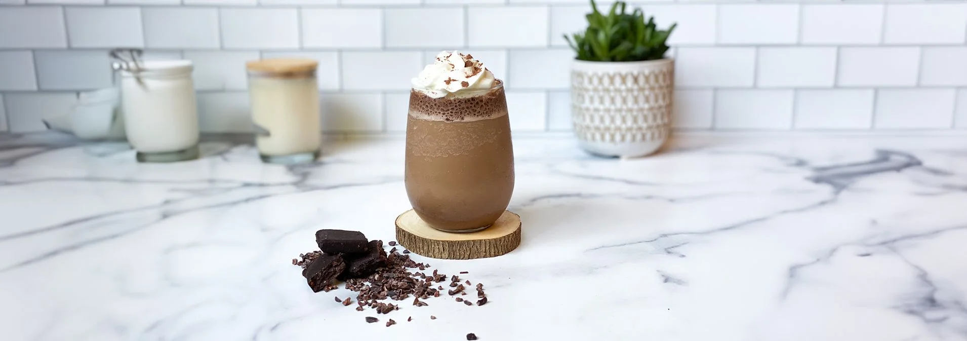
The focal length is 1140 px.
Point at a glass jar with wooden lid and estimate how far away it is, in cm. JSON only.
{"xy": [285, 110], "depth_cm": 116.0}
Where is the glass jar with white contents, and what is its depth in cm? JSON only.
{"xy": [158, 107], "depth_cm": 115.6}
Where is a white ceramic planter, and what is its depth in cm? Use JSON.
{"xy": [622, 106], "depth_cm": 117.4}
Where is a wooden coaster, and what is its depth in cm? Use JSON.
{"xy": [458, 241], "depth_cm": 89.3}
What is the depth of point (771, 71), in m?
1.26
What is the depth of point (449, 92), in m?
0.87
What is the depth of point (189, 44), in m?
1.25
